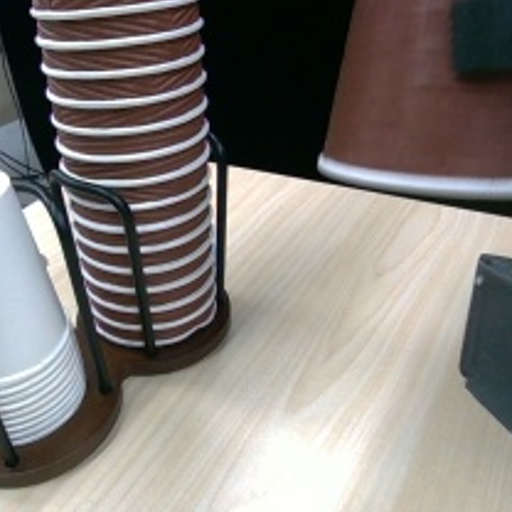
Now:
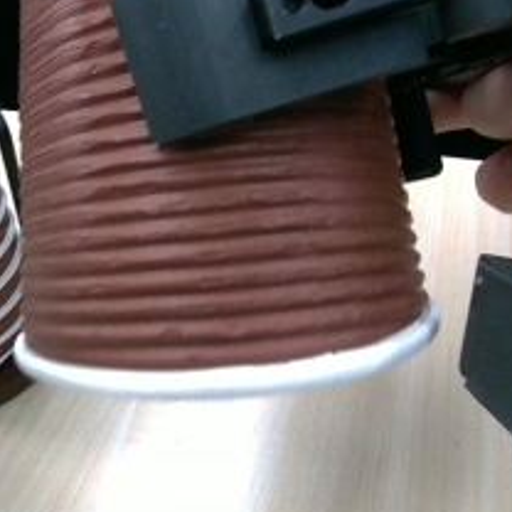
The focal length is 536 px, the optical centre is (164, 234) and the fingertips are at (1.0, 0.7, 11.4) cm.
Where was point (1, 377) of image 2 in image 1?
[187, 346]
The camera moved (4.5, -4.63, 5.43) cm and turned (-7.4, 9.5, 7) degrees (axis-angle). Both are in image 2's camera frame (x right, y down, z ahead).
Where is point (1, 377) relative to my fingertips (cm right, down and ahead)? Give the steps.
Same point in image 1: (187, 346)
Lens distortion: small
Corrected for the turn = (187, 346) rotated by (7.4, -9.5, -7) degrees = (107, 277)
Parallax in x = 107 - 1 = 106 px
Pixels from centre = 107 - 164 = -57 px
Depth = (focal length · move right - pixels from centre · move ahead) / parallax = (536 · 4.5 - (-57) · 5.43) / 106 = (2412 - (-309.51)) / 106 = 2721.51 / 106 = 25.7 cm
Right of the camera = (x - centre x) · depth / focal length = (1 - 164) · 25.7 / 536 = -7.8 cm
Down from the camera = (y - centre y) · depth / focal length = (377 - 234) · 25.7 / 536 = 6.9 cm
Offset = (right, down, depth) - fingertips = (-7.8, 6.9, 25.7) - (1.0, 0.7, 11.4) = (-8.8, 6.2, 14.3) cm
Would closing now pinch that exact spot? no
